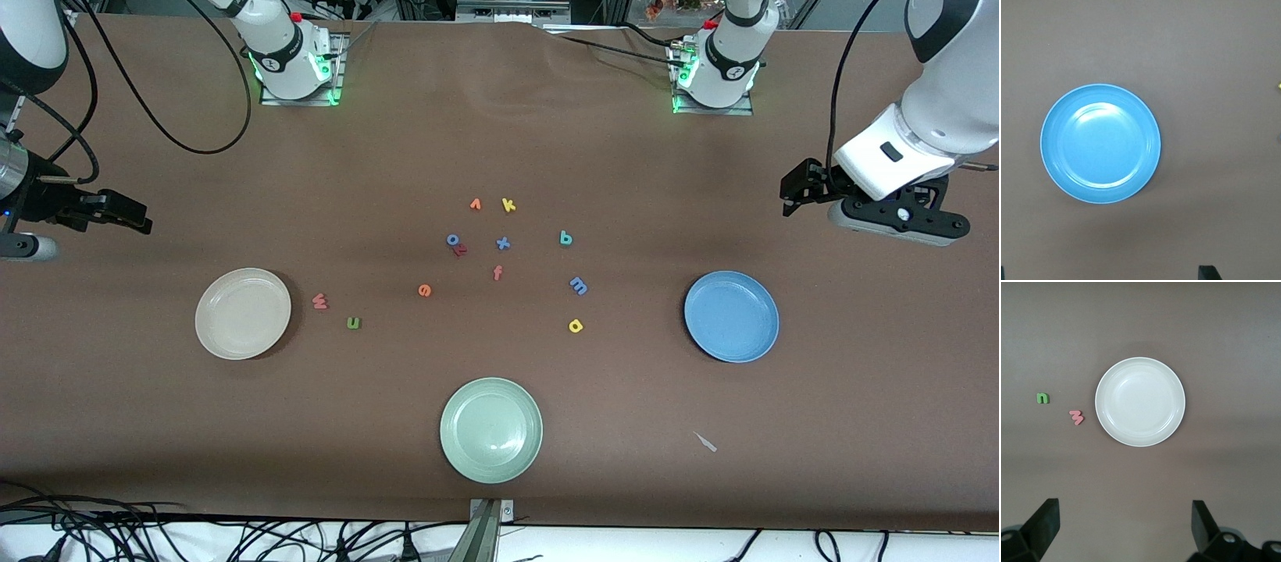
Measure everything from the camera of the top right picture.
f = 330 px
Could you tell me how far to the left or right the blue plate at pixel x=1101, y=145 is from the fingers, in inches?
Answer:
left 1.1 inches
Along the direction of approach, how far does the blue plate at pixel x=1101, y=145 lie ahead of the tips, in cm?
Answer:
about 39.4 centimeters
